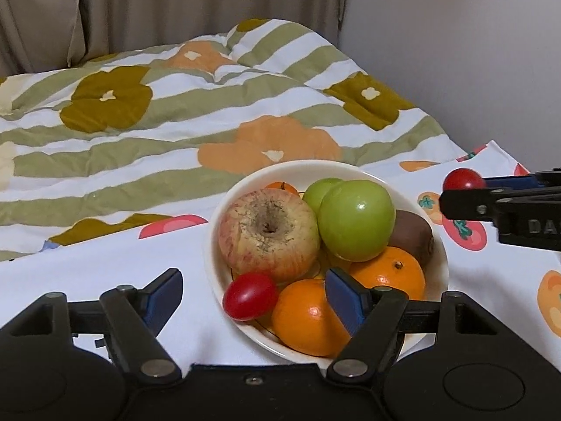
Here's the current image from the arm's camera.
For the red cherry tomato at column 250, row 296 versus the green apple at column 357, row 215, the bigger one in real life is the green apple.
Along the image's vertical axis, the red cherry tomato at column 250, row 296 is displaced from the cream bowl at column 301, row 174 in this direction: down.
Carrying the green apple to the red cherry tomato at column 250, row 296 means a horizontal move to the left in the frame.
